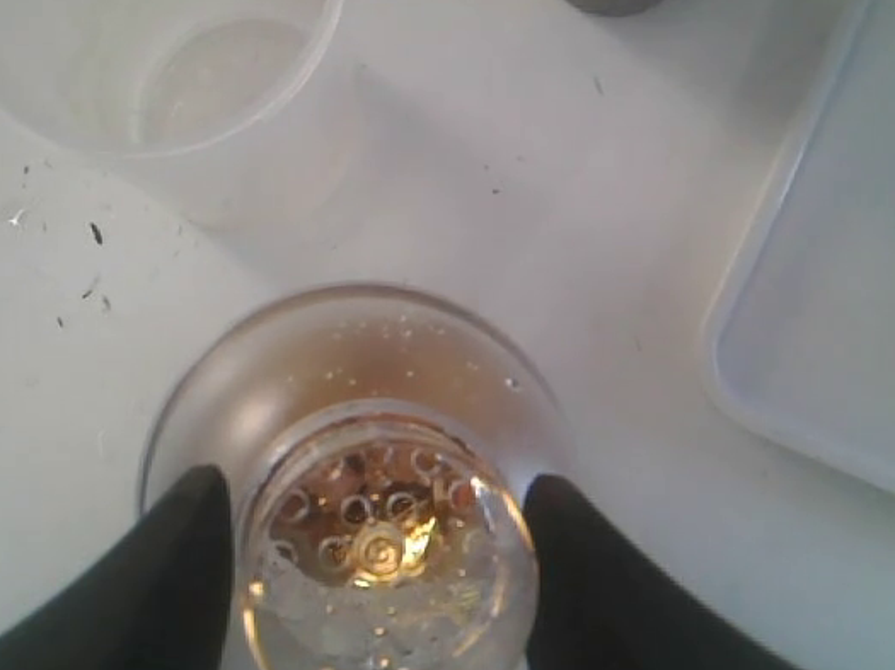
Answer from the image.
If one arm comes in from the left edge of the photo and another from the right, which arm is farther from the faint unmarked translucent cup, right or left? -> Right
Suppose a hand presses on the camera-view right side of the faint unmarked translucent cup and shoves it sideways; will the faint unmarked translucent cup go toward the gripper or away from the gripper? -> Away from the gripper
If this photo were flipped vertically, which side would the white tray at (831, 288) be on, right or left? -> Right
